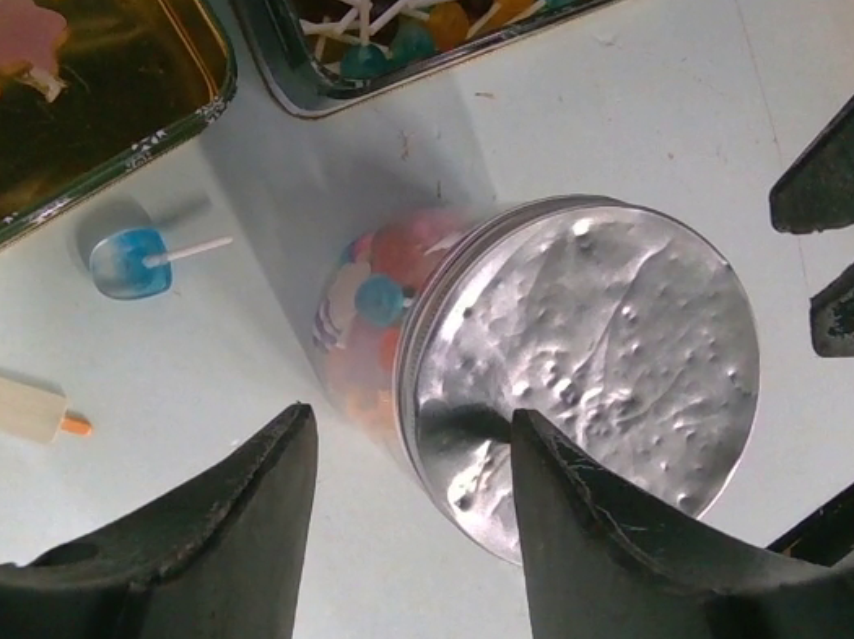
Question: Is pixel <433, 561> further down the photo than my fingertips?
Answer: Yes.

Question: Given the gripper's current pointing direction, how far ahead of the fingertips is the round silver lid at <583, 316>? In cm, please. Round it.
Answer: 2 cm.

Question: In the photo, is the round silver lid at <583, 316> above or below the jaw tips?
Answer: Above.

